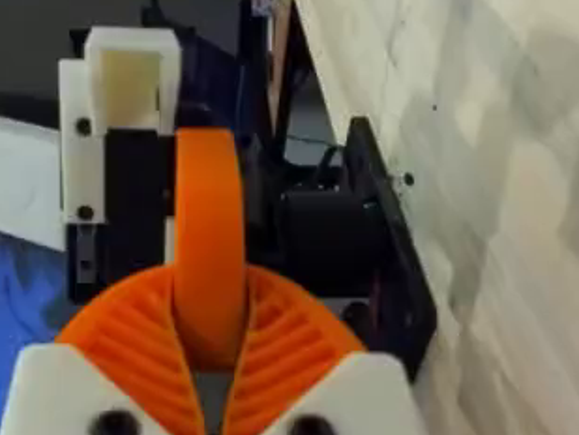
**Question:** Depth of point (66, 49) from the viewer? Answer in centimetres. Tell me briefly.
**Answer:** The depth of point (66, 49) is 300.5 centimetres.

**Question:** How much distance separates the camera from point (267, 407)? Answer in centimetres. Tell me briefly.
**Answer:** Point (267, 407) lies at roughly 14.9 centimetres from the camera.

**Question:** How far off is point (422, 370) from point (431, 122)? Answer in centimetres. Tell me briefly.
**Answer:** distance from point (431, 122) to point (422, 370) is roughly 14.2 centimetres

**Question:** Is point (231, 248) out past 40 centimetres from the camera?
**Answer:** no

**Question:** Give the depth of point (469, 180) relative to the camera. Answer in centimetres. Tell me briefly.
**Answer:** The distance from the camera to point (469, 180) is 34.8 centimetres.

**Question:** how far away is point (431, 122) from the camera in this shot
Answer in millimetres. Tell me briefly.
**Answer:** In camera coordinates, point (431, 122) has a depth of 398 millimetres.

